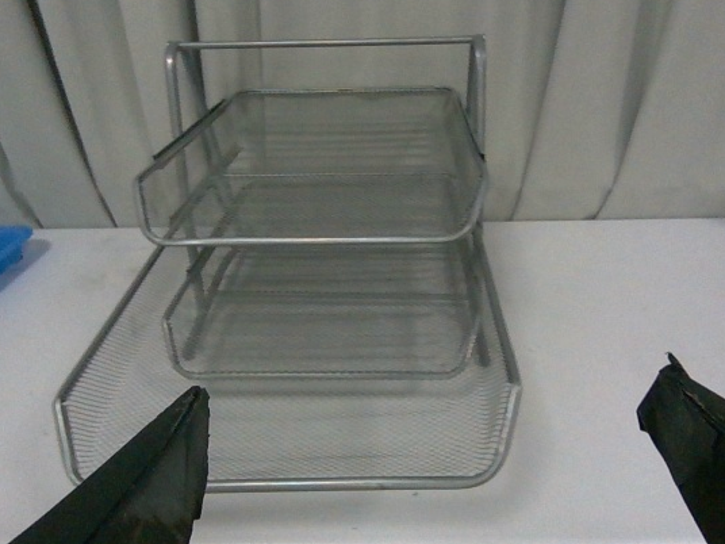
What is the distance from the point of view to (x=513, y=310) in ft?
1.830

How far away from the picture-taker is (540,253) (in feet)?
2.132

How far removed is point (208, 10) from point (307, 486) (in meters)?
0.501

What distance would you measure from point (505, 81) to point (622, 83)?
0.133 m

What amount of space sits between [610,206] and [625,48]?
195 millimetres

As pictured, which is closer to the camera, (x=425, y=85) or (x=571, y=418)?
(x=571, y=418)

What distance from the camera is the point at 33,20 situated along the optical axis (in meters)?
0.593

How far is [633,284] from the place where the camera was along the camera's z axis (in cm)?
59.0

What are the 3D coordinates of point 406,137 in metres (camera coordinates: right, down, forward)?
(0.053, -0.161, 0.642)

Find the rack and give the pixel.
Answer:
(322, 241)

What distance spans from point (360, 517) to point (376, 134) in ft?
1.420

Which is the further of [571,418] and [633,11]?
[633,11]

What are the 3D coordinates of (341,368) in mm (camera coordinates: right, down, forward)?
(-19, 87, 486)

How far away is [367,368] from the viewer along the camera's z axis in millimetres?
483

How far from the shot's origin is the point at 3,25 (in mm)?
584

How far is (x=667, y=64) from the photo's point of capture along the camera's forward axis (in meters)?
0.590

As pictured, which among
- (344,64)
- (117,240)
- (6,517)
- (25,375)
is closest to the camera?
(6,517)

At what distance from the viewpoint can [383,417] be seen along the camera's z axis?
0.433 meters
